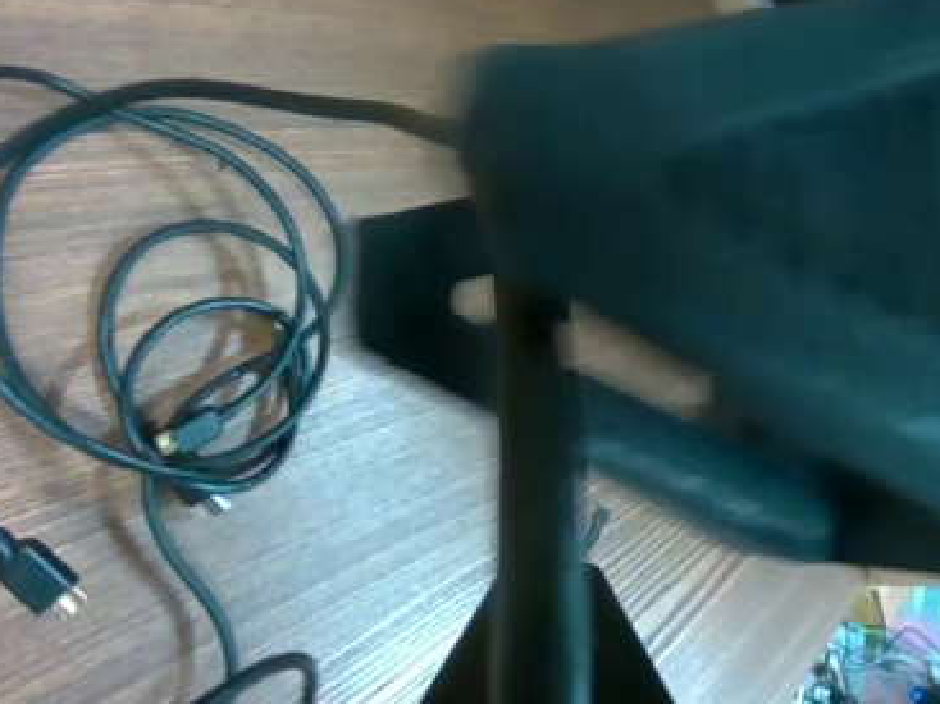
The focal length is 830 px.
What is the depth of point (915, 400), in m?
0.066
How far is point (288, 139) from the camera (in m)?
0.451
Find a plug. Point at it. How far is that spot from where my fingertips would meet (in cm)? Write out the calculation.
Where the fingertips would meet: at (551, 601), depth ≈ 9.5 cm
Plug: at (37, 577), depth ≈ 32.0 cm
Forward = object depth − fingertip depth = 32.0 − 9.5 = 22.5 cm
Right of the fingertips ≈ -20.2 cm
Down from the fingertips ≈ 7.1 cm
Distance = √(forward² + right² + down²) = √(22.5² + (-20.2)² + 7.1²) = 31.1 cm
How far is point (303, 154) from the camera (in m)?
0.456
